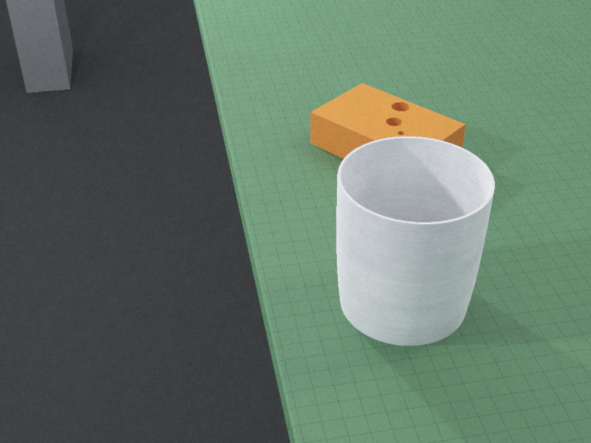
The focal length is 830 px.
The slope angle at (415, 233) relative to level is 90 degrees.
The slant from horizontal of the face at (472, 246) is 89 degrees.
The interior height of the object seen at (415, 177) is 117 mm.
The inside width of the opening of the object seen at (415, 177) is 110 mm.
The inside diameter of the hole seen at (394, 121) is 17 mm.
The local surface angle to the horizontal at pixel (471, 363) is 0 degrees.
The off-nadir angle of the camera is 53 degrees.
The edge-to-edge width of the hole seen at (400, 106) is 19 mm.
